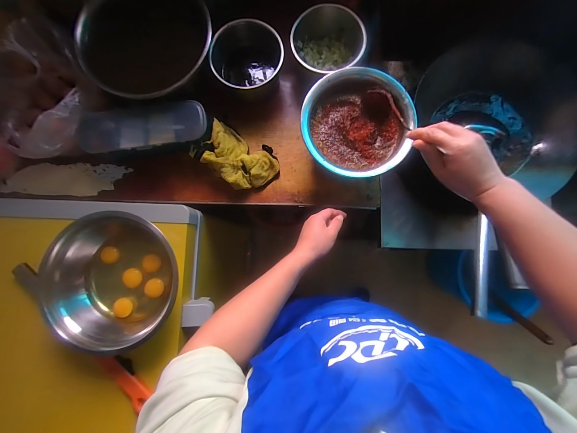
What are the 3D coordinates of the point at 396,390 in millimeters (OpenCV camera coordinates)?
(81, 131, 188)

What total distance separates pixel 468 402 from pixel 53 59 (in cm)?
79.0

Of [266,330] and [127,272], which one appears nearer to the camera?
[266,330]

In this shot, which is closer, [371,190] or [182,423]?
[182,423]

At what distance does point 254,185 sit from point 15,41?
465 millimetres

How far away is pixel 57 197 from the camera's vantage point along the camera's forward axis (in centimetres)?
54.4

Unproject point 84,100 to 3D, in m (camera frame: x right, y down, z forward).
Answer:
(-0.395, -0.225, 0.482)

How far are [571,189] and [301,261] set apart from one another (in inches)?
35.22

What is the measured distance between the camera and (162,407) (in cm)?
24.8

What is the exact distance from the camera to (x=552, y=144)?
57.9 cm

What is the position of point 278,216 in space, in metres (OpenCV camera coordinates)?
(-0.043, -0.001, 1.129)

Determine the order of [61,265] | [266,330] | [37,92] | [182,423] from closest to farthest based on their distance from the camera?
1. [182,423]
2. [266,330]
3. [61,265]
4. [37,92]

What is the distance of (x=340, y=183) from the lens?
57.4 centimetres

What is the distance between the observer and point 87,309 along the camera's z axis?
45.6 cm

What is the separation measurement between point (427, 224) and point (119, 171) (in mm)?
852

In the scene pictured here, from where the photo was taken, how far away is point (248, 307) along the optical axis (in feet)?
1.175

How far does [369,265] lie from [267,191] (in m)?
0.898

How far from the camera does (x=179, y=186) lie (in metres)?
0.566

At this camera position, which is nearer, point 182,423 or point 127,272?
point 182,423

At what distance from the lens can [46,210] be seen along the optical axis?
0.510 meters

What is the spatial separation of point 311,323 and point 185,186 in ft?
1.372

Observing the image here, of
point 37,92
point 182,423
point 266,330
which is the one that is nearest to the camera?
point 182,423

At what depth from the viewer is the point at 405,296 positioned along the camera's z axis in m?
1.246
